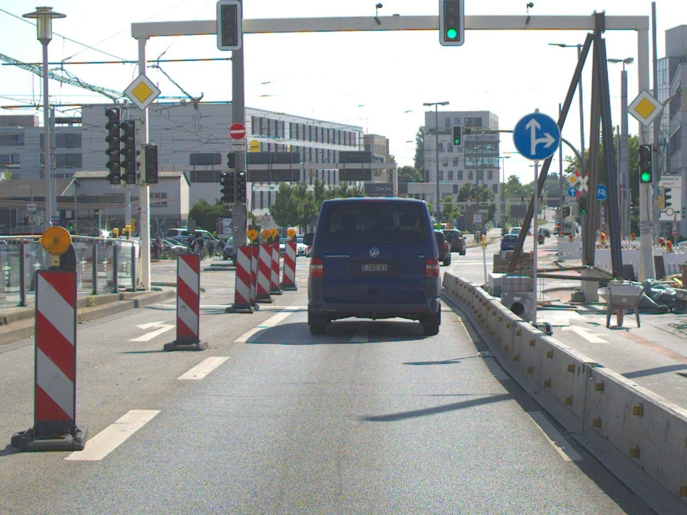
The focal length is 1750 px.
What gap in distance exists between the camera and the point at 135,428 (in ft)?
40.7

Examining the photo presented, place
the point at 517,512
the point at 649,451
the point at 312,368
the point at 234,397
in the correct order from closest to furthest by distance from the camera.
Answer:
the point at 517,512, the point at 649,451, the point at 234,397, the point at 312,368

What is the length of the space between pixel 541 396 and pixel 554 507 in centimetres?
610

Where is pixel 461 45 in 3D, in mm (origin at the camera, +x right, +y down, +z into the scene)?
(2475, -4432, 36675)

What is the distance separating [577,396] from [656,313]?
62.5 ft

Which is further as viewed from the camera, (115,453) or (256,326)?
(256,326)

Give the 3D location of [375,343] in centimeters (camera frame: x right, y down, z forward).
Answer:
(42, 111, 2283)

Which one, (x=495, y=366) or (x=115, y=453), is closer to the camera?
(x=115, y=453)

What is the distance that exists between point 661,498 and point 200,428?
451 cm

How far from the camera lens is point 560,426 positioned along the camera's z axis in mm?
13219

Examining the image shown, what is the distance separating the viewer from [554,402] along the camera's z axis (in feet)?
48.3

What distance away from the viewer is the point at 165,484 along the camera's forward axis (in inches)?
405

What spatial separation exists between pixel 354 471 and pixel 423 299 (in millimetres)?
12816

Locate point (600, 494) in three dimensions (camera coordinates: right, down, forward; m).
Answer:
(1.46, 1.34, 9.89)

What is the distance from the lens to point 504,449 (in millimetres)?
11908

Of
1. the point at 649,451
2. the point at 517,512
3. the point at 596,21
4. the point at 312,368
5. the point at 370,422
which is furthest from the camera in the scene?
the point at 596,21

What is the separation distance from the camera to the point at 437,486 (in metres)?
10.2

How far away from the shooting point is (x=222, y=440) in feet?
40.7

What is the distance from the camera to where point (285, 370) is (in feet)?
60.5

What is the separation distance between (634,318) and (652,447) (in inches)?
744

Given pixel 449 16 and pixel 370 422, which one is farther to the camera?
pixel 449 16

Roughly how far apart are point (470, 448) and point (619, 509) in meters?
2.57

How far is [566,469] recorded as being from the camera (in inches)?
427
